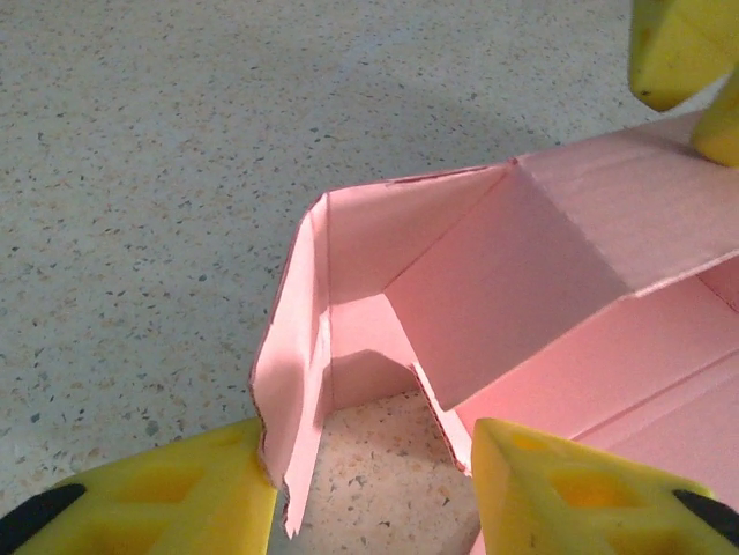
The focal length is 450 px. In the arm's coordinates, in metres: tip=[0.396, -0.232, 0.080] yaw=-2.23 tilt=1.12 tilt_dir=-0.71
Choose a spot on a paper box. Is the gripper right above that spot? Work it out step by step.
Paper box: at (552, 289)
Going straight down, the gripper lands at: (353, 504)
Offset right in the image: about 0.032 m
Offset up in the image: about 0.022 m
Image right, in the arm's axes = (cos(yaw), sin(yaw)) = (cos(-2.23), sin(-2.23)) = (-0.612, -0.790)
Image up, in the arm's axes = (-sin(yaw), cos(yaw)) = (0.790, -0.612)
Move = offset right * image right + offset up * image up = 0.032 * (-0.612, -0.790) + 0.022 * (0.790, -0.612) = (-0.002, -0.039) m
Target = tip + move = (0.396, -0.232) + (-0.002, -0.039) = (0.394, -0.271) m
Length of the move = sqrt((-0.002)^2 + (-0.039)^2) = 0.039 m
Lined up (within 0.02 m)? 0.039 >= 0.02, so no
